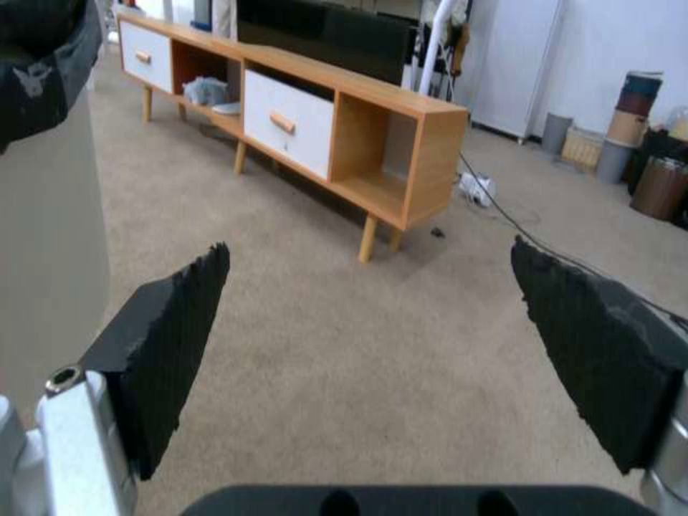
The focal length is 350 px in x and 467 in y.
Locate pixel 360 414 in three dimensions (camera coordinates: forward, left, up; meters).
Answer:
(0.694, -0.033, -0.234)

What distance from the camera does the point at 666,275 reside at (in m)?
1.49

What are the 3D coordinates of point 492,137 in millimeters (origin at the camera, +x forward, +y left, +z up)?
(3314, -1408, 854)

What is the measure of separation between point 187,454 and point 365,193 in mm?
739

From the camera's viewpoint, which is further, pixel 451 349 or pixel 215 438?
pixel 451 349

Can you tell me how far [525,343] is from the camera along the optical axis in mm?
961

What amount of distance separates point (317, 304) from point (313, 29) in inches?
38.59

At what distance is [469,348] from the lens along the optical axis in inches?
35.59

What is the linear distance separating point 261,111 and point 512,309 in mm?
1003

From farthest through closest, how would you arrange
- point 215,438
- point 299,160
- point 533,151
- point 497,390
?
point 533,151 → point 299,160 → point 497,390 → point 215,438

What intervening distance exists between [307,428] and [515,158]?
269.0 centimetres

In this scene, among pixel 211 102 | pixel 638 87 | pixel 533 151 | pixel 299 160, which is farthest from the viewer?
pixel 533 151

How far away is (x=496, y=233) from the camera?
1513mm

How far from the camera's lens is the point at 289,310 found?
89.0 centimetres

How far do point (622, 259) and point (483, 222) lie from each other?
0.62 meters

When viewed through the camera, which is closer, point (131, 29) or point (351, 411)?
point (351, 411)

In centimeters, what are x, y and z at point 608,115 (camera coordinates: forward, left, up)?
(312.3, -236.6, 95.2)

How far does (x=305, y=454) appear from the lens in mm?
609

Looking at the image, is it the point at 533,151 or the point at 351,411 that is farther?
the point at 533,151

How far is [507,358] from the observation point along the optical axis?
90.1 centimetres

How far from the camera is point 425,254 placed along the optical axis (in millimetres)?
1258

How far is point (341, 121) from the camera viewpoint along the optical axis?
108.2 cm
